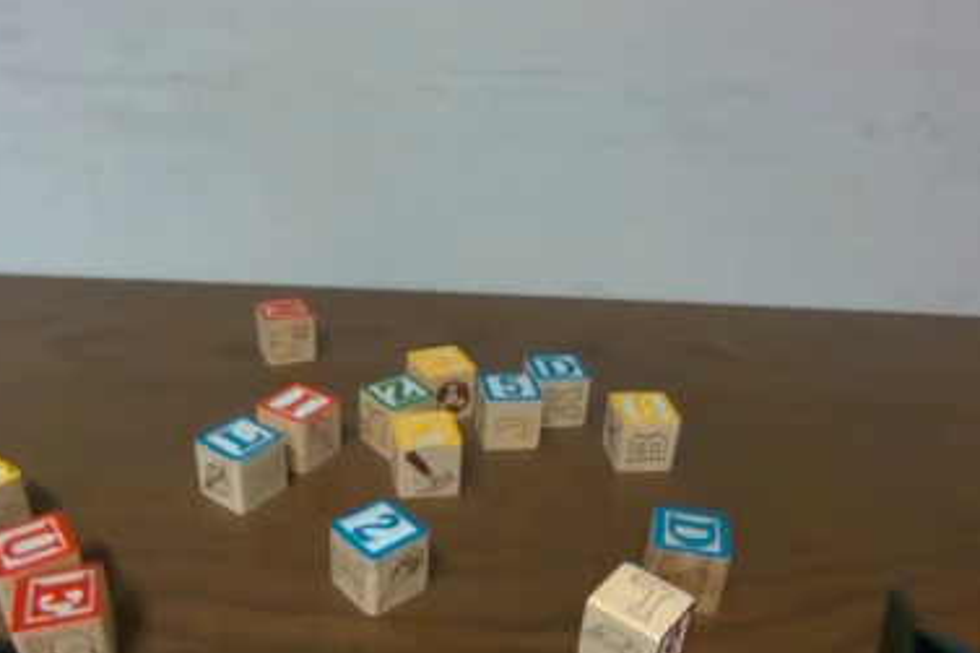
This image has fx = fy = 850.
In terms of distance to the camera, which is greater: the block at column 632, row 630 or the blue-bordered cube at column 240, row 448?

The more distant is the blue-bordered cube.

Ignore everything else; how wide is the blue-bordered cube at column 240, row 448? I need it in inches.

Just about 1.7 inches.

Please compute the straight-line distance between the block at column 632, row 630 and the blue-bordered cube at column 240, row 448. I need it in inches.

Estimated: 7.4 inches.

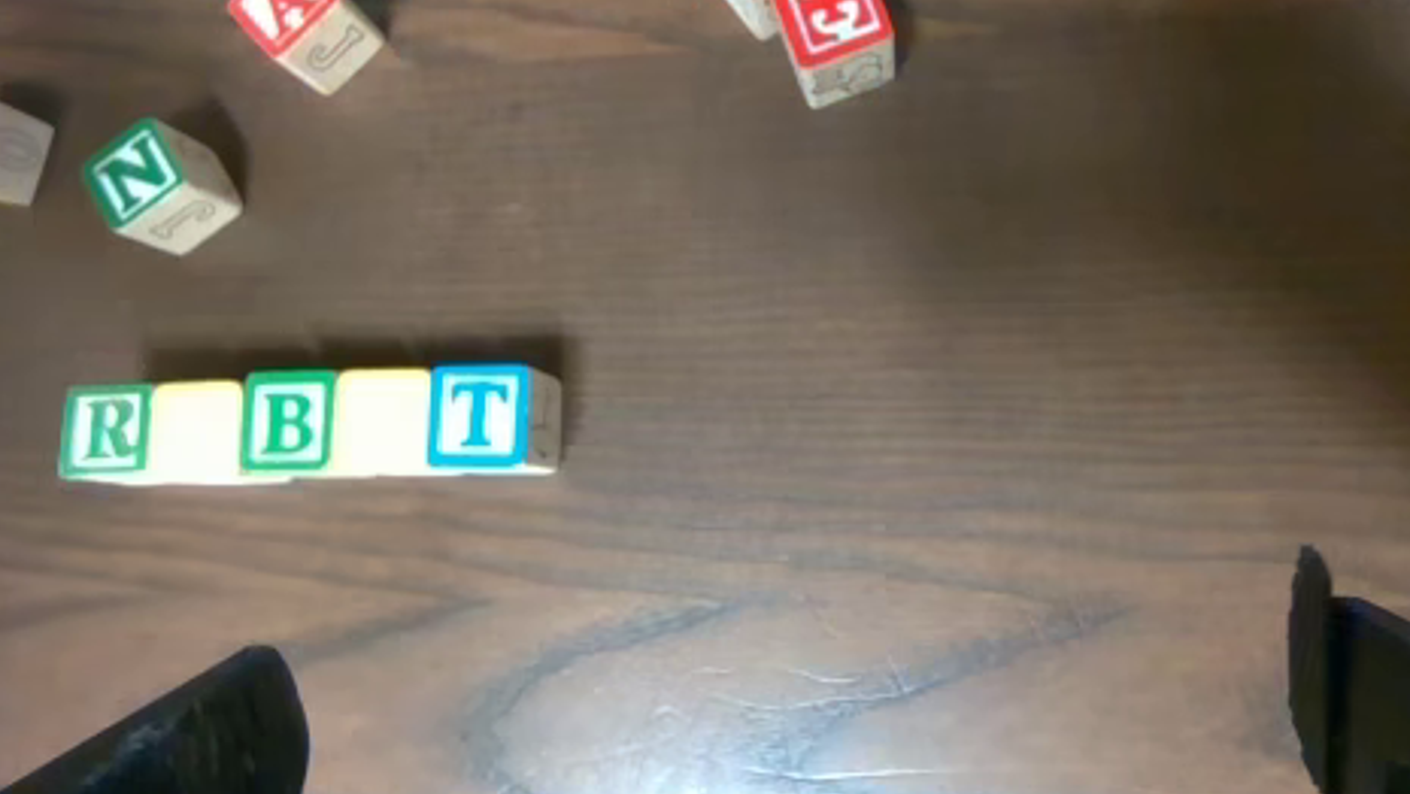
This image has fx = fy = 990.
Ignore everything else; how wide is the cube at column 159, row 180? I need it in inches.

Just about 1.5 inches.

